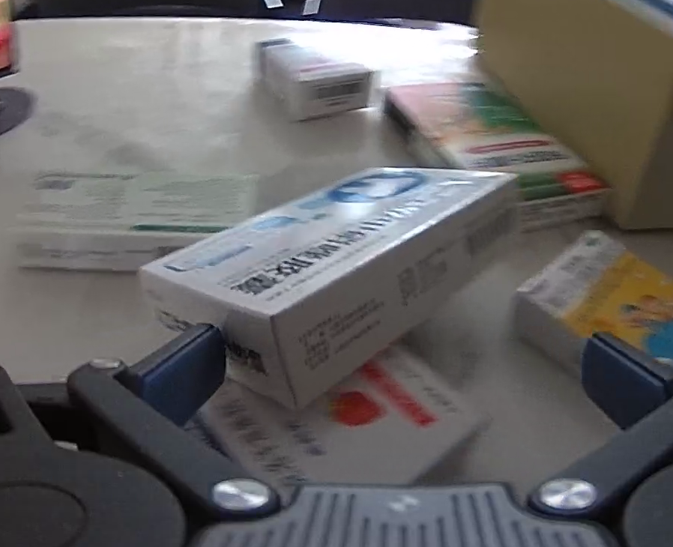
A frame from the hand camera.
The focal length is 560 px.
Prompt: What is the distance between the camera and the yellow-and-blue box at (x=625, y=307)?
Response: 211 mm.

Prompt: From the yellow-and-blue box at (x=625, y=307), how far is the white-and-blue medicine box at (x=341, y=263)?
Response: 135 mm.

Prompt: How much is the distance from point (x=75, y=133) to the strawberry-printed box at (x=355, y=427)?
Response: 275 mm.

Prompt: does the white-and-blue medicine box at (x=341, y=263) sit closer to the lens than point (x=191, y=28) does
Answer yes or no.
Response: Yes.

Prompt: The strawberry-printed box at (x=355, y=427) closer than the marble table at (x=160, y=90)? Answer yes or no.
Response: Yes.

